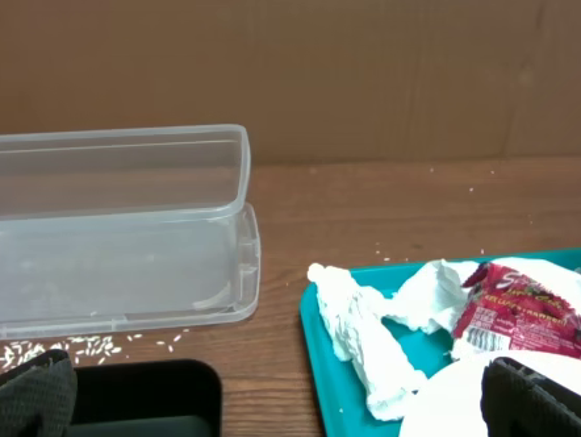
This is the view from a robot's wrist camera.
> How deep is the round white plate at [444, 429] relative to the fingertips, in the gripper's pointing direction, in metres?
The round white plate at [444, 429]: 0.098 m.
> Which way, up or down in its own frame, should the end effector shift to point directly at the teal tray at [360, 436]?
The gripper should go down.
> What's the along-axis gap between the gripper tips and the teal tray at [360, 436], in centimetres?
10.2 cm.
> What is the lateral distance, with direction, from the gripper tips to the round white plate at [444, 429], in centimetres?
9.6 cm to the right, approximately.
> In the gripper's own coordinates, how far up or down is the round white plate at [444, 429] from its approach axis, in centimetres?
Shift 14.4 cm down.
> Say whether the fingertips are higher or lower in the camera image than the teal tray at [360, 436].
The fingertips are higher in the camera image.
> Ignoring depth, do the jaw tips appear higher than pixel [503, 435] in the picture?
Yes.
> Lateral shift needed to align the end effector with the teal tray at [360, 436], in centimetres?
About 4.8 cm to the right, I think.
